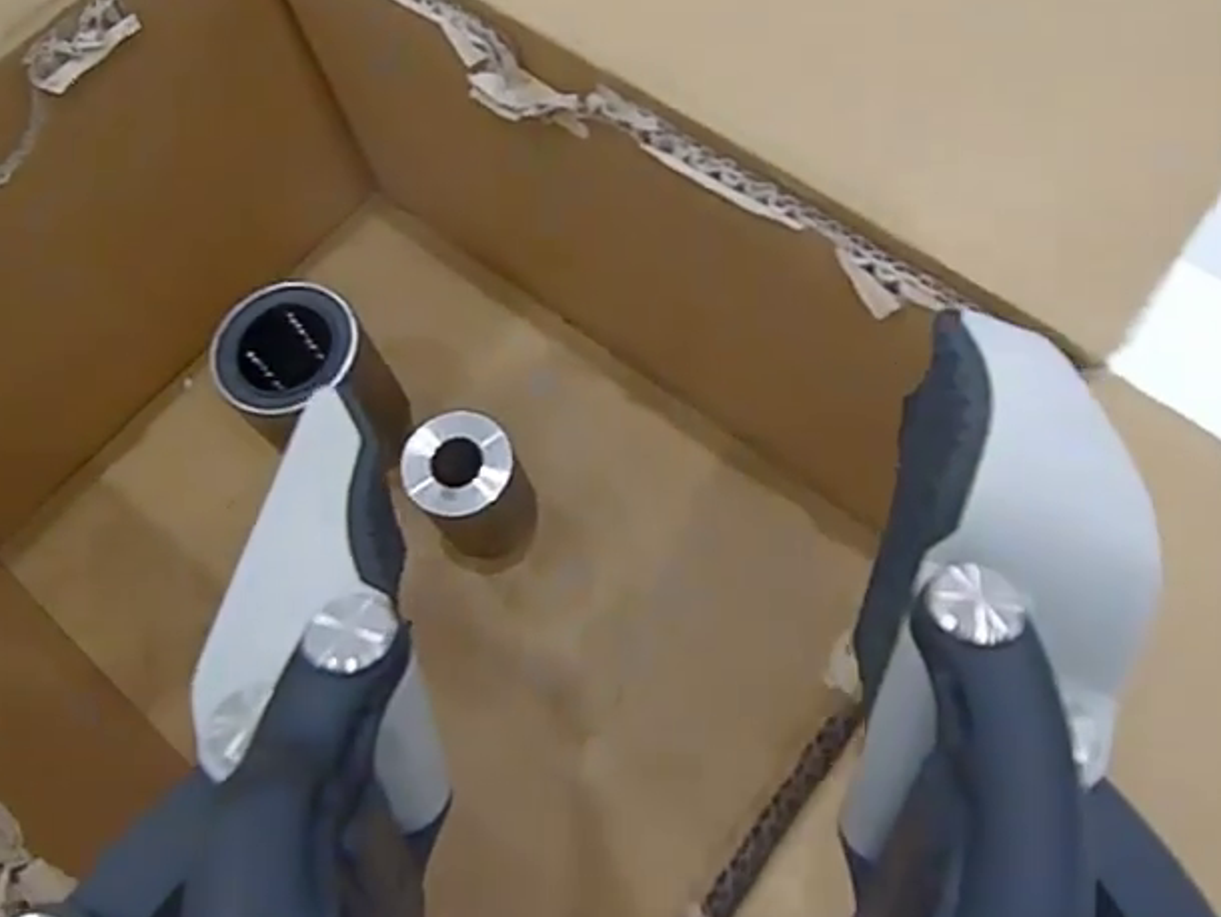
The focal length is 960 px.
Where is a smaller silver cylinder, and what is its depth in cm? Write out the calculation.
Location: (469, 483)
Edges: (426, 514), (522, 464)
Size in the image = sqrt((522 - 426)**2 + (514 - 464)**2) = 108 px
Physical size ~ 3.5 cm
Distance from the camera = focal length * physical size / size in the image = 960 * 3.5 / 108 = 31.1 cm
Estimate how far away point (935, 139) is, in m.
0.231
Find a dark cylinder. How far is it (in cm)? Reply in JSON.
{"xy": [291, 343], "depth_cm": 34.4}
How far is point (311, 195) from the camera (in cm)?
40.7
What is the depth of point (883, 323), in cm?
24.2
